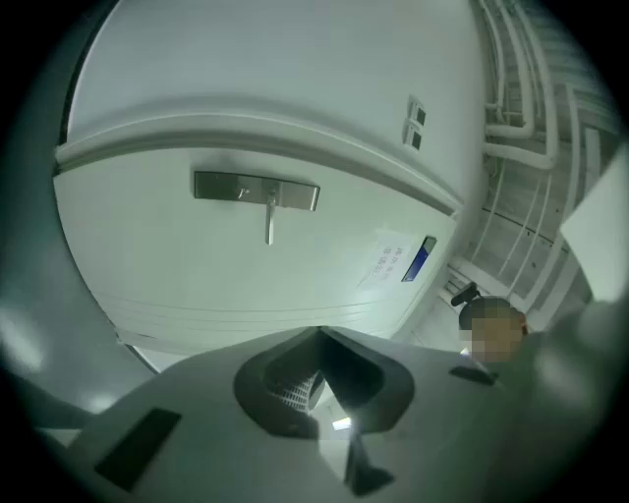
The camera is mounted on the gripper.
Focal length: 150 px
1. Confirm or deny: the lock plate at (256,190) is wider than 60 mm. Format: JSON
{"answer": true}
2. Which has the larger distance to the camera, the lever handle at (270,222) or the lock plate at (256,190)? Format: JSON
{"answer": "lever handle"}
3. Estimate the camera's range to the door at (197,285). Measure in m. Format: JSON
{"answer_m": 0.485}
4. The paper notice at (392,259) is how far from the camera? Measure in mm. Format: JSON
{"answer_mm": 713}
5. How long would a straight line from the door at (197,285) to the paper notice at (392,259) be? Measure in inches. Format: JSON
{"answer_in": 35.4}
